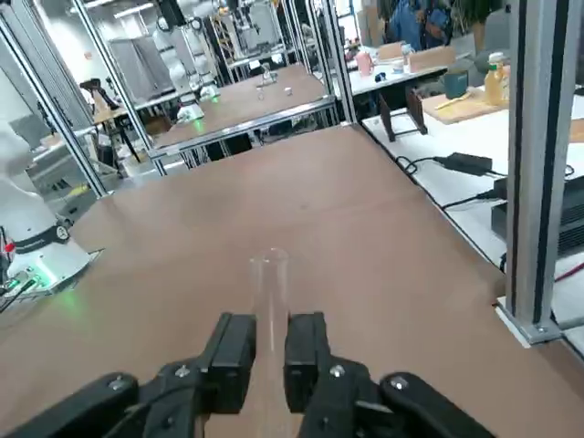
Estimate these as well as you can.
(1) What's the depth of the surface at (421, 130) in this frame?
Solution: 122.5 centimetres
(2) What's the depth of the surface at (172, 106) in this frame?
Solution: 533.4 centimetres
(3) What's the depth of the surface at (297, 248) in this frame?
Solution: 79.7 centimetres
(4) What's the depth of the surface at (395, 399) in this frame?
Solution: 9.2 centimetres
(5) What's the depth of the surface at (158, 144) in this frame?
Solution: 232.6 centimetres
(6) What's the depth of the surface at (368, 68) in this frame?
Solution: 251.1 centimetres
